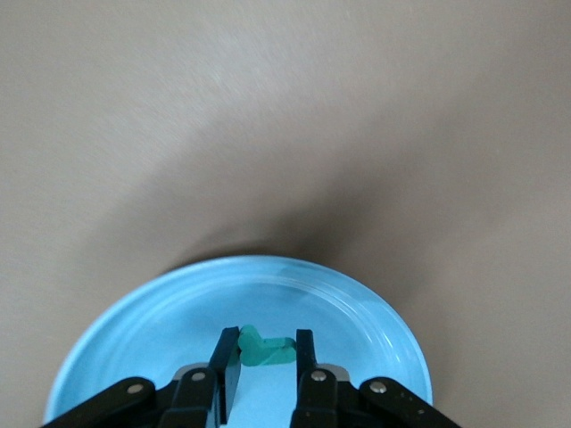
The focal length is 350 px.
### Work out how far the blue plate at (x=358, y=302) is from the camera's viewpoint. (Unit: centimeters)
18.0 centimeters, roughly.

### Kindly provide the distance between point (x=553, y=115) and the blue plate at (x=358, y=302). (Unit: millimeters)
151 millimeters

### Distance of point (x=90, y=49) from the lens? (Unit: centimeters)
Around 15.6 centimeters.

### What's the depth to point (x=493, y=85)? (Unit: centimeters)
Depth: 18.3 centimeters.

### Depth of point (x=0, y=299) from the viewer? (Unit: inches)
Somewhere near 6.8 inches.

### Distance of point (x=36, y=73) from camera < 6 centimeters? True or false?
false

